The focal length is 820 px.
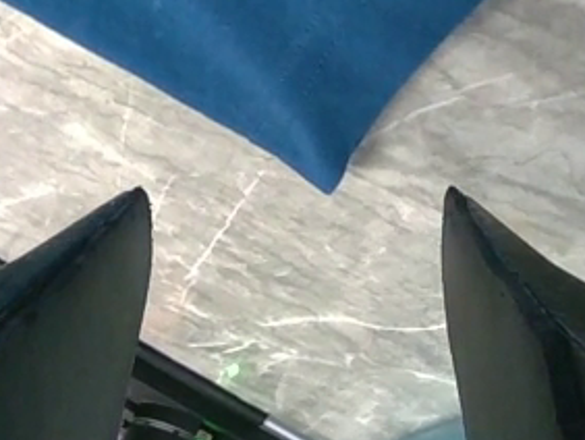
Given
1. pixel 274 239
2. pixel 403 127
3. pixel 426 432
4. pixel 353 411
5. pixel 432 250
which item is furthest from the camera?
pixel 353 411

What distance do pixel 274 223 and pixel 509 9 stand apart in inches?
4.66

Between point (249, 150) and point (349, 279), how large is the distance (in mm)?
61

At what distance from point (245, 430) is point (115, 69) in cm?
23.2

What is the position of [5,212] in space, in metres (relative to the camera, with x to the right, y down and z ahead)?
(-0.114, -0.003, 0.329)

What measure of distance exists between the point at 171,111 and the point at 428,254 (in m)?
0.086

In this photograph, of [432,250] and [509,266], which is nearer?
[509,266]

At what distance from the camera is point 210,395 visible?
1.324 feet

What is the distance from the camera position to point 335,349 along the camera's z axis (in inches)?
12.43

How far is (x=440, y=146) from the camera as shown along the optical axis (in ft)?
0.669

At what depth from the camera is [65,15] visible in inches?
8.12

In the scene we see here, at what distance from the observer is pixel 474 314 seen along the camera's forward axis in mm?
114

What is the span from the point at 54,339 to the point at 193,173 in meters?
0.159

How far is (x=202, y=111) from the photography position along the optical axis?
21.7 centimetres

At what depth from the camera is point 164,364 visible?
395mm

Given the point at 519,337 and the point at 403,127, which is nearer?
the point at 519,337

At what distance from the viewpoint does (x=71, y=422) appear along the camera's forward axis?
108 millimetres

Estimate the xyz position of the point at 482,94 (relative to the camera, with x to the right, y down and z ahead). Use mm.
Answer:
(44, -29, 185)

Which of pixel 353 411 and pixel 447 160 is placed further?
pixel 353 411

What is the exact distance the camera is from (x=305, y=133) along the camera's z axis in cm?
20.4

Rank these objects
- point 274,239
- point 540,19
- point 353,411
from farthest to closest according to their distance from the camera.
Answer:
point 353,411, point 274,239, point 540,19

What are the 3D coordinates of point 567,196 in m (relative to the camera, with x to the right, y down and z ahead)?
(0.068, -0.006, 0.201)

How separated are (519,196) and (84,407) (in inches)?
5.20
